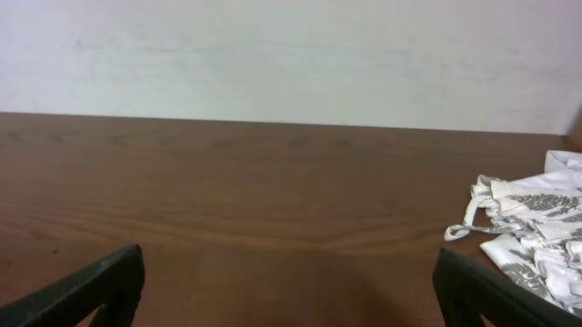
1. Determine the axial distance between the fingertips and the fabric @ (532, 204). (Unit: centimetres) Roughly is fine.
24 centimetres
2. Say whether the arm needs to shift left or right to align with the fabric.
right
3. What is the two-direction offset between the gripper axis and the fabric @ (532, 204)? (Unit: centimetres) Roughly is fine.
right: 30 centimetres; down: 13 centimetres
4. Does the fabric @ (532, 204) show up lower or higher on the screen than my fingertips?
higher
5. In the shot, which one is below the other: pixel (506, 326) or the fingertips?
pixel (506, 326)
